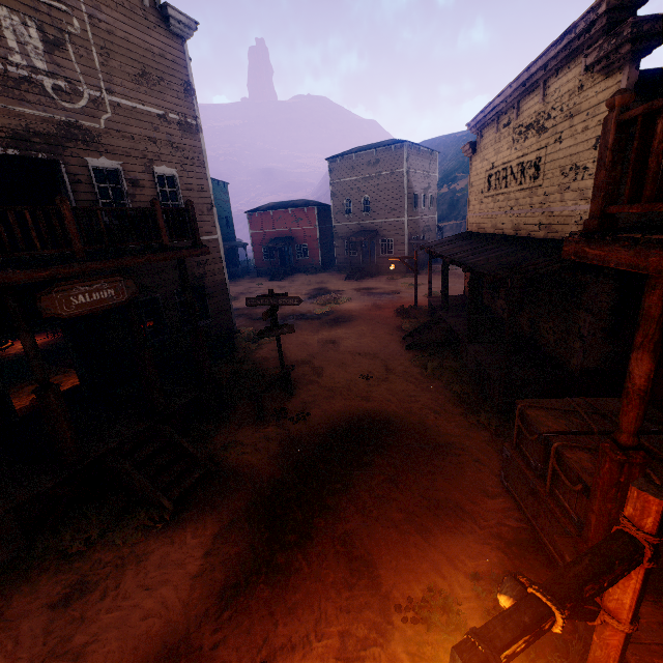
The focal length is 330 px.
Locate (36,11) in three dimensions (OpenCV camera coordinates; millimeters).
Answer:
(-6967, -7554, 7836)

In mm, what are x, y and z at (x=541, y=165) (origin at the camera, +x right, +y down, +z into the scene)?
(6076, -4816, 9602)

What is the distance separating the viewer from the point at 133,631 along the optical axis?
4.60 m

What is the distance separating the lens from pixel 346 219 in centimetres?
3303

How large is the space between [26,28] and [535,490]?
564 inches

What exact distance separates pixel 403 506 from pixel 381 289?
20.7 metres

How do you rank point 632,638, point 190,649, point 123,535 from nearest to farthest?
1. point 632,638
2. point 190,649
3. point 123,535

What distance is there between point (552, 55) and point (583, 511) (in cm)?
1027

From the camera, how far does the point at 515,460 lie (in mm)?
5957

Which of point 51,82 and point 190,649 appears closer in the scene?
point 190,649

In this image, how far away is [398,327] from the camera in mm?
16438

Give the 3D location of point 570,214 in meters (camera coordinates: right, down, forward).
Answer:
(5.99, -2.93, 8.32)

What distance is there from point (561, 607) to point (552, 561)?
4.35 m

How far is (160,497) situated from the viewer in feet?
21.5

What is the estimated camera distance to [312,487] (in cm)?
687

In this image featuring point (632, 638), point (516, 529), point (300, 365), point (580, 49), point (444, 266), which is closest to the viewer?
point (632, 638)

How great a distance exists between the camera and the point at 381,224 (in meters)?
31.1

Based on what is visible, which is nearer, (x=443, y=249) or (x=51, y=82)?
(x=51, y=82)

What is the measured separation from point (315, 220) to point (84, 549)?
3284cm

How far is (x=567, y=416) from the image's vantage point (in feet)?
18.0

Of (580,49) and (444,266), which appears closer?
(580,49)

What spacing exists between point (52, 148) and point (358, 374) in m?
10.6

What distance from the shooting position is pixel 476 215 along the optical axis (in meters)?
15.3
